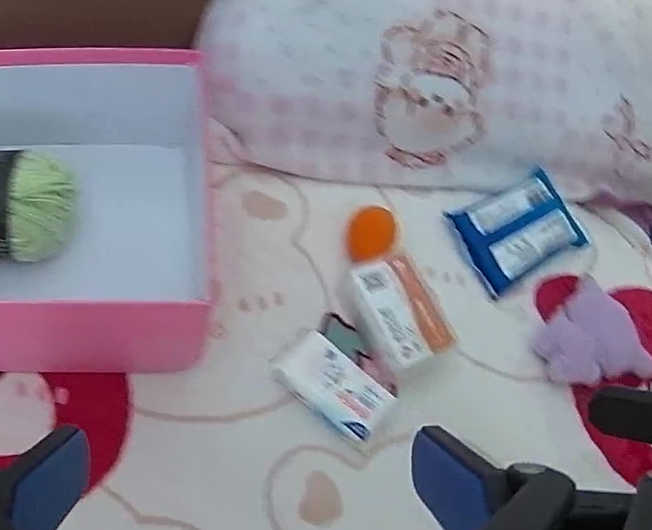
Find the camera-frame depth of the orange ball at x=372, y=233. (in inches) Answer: 18.9 inches
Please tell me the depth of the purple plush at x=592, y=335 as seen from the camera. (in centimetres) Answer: 47.4 centimetres
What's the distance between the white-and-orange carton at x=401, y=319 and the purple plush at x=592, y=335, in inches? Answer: 6.6 inches
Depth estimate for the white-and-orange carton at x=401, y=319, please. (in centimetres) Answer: 44.5 centimetres
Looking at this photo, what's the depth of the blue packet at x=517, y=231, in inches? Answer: 20.9 inches
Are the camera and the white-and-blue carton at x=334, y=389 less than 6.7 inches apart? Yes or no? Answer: no
